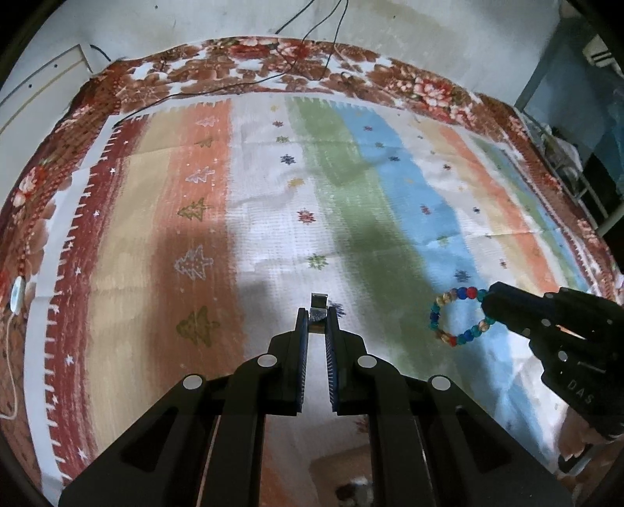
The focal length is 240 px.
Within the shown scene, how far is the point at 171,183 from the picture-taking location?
274 mm

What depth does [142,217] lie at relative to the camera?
0.240 metres

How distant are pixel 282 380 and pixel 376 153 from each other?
413mm

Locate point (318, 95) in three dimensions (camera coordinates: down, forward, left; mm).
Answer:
(-393, 483, -7)

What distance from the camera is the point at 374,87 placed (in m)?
0.606

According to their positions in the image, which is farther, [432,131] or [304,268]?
[432,131]

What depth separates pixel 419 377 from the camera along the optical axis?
0.213 meters

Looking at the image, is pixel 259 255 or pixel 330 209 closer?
pixel 259 255

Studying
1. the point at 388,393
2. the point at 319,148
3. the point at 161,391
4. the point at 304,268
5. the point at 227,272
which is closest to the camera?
the point at 388,393

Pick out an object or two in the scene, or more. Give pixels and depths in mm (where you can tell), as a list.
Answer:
- beaded bracelet (460,316)
- striped cloth (351,218): 302 mm

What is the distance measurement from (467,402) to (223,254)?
0.788 ft

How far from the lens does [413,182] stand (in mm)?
373

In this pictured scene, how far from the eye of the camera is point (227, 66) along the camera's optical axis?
19.11 inches

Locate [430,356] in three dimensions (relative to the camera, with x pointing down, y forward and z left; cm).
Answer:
(10.9, 22.7, -12.7)

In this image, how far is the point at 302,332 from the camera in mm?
100

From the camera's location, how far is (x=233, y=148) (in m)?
0.329

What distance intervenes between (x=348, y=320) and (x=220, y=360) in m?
0.129

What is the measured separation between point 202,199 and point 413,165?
1.207ft
